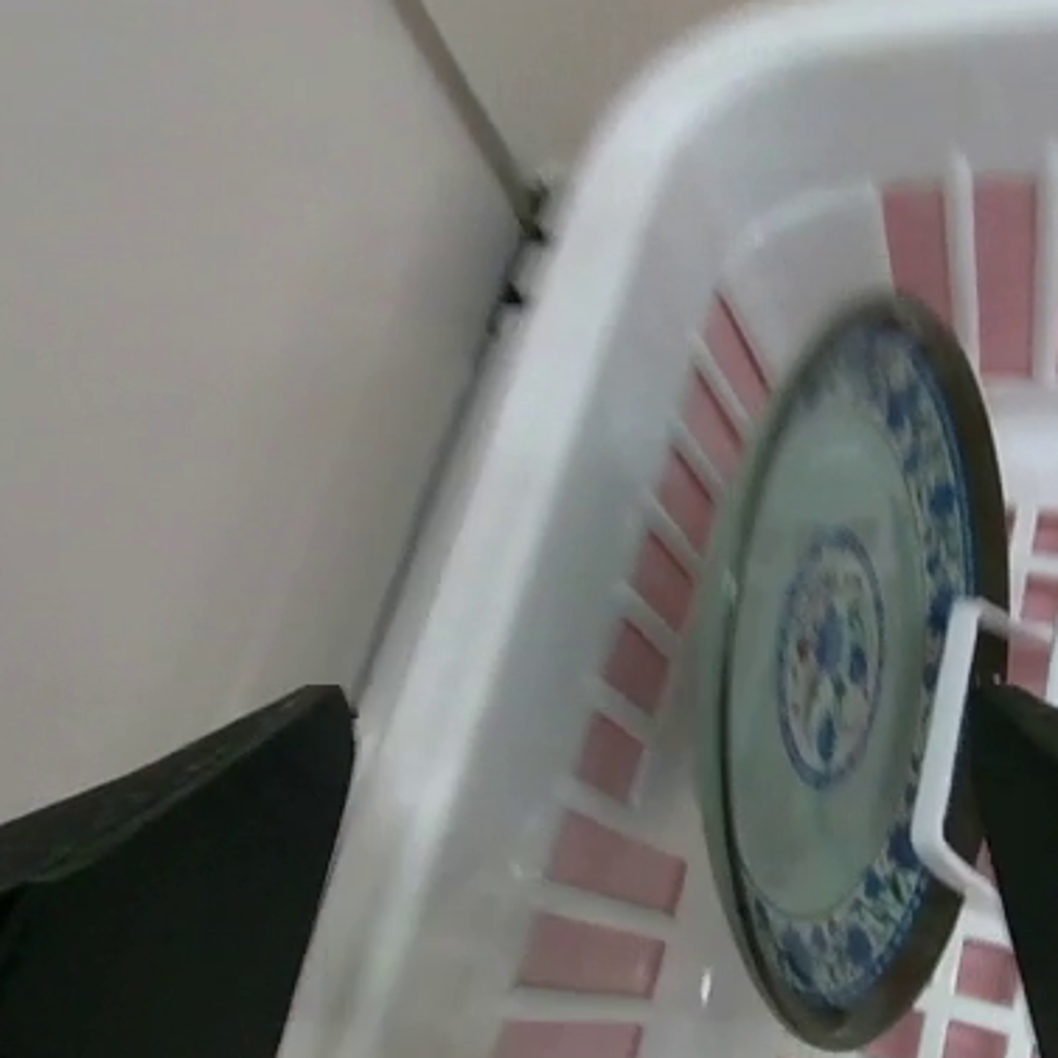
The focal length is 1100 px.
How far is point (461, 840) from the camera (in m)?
0.181
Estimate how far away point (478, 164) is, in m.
0.438
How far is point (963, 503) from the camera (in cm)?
26.1
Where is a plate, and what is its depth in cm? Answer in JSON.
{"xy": [865, 509], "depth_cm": 22.7}
